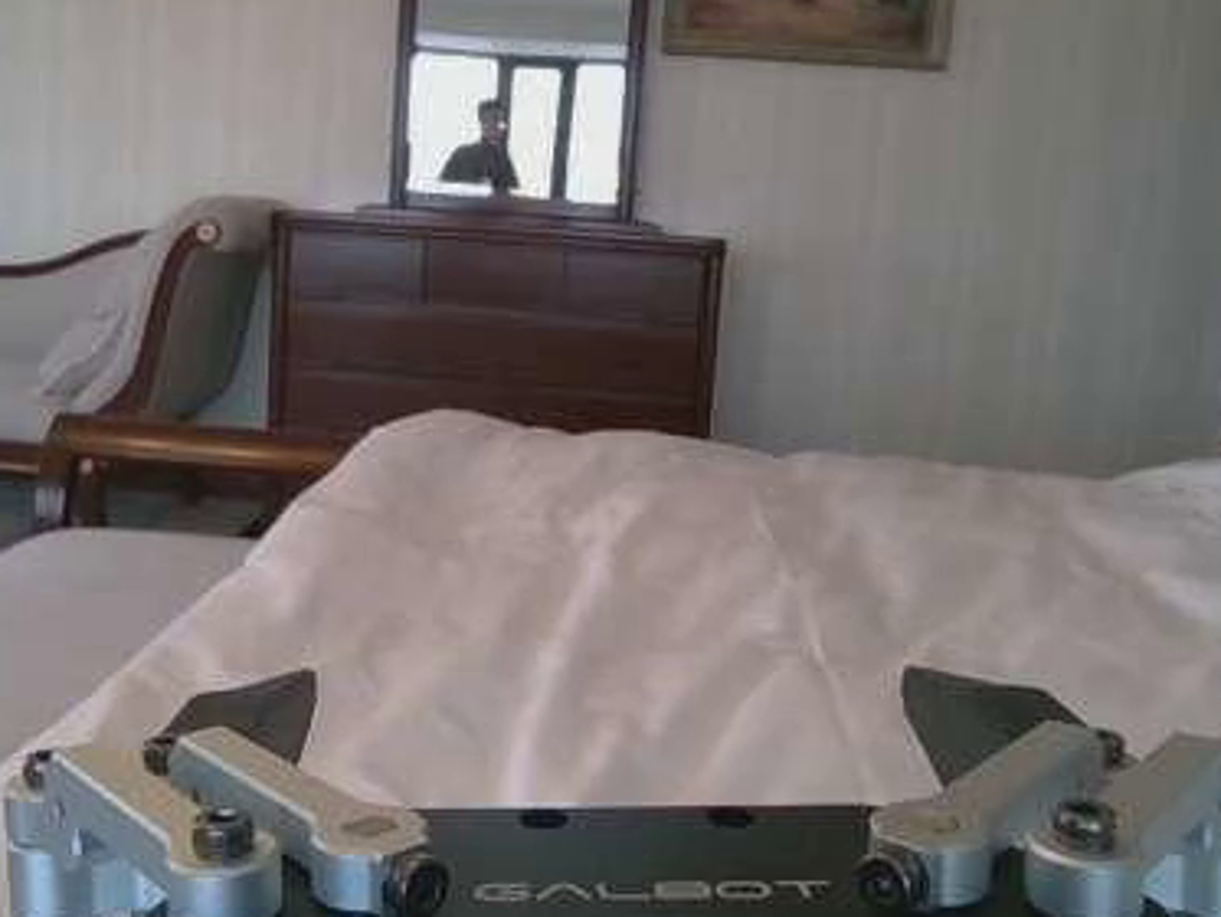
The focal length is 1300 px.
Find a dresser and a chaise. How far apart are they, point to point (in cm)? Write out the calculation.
Dresser: pixel (571, 325), depth: about 330.0 cm
Chaise: pixel (126, 325), depth: about 312.8 cm
Difference in the image plane: about 108.2 cm
Depth difference = 330.0 - 312.8 = 17.2 cm
Total distance = sqrt(difference in the image plane^2 + depth difference^2) = sqrt(108.2^2 + 17.2^2) = 109.6 cm
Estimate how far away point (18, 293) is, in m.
3.706
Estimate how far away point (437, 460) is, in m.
1.564
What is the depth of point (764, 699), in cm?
86.0
